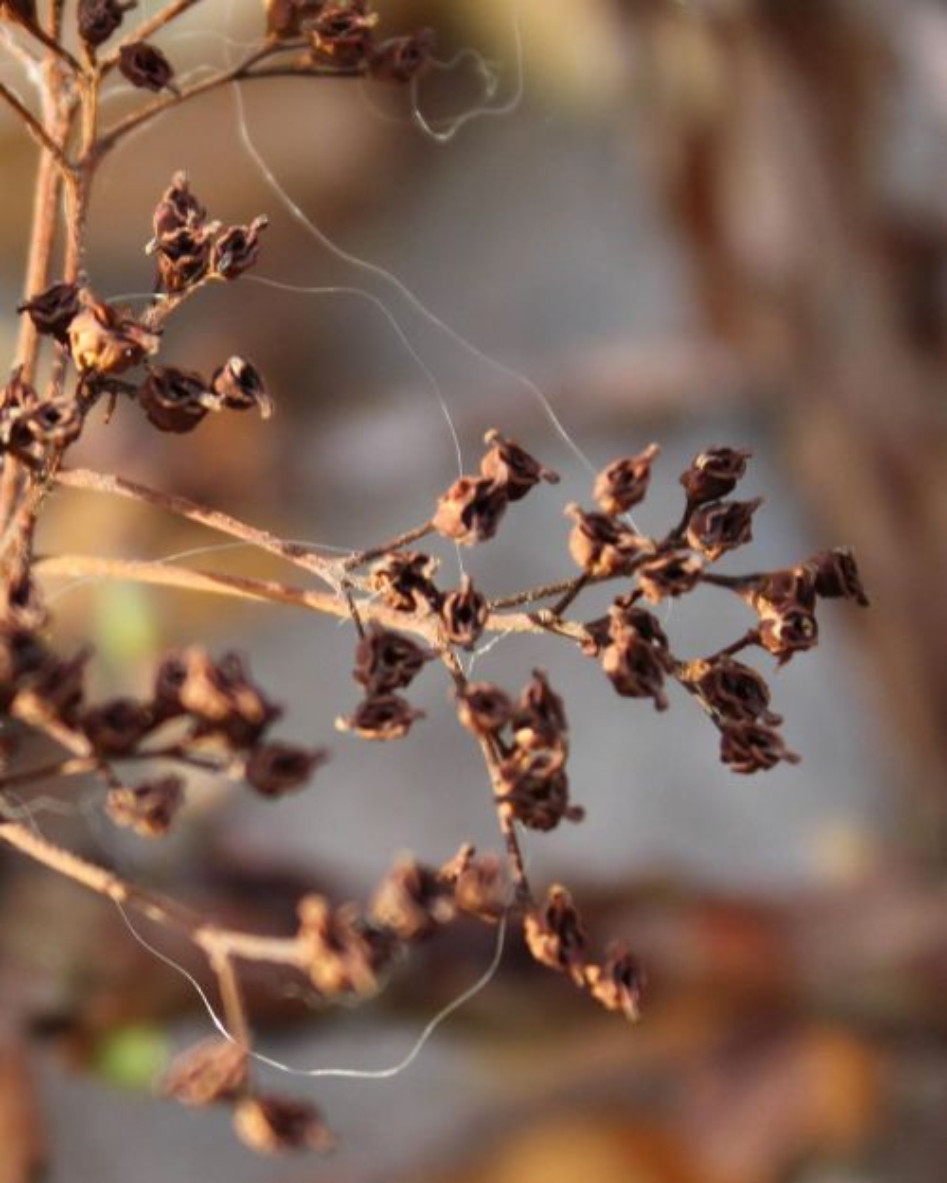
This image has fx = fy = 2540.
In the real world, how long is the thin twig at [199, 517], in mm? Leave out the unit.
12
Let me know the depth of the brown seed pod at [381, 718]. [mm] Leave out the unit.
105
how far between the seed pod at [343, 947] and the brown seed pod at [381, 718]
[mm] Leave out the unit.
10
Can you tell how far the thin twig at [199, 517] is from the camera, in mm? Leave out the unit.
107
